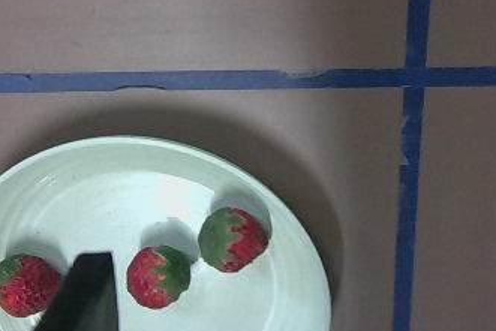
| gripper-frame in-plane end effector move to the gripped strawberry @ (24, 285) | left 5.6 in and down 3.7 in |
| the gripped strawberry @ (24, 285) distance along gripper axis | 6.9 in |
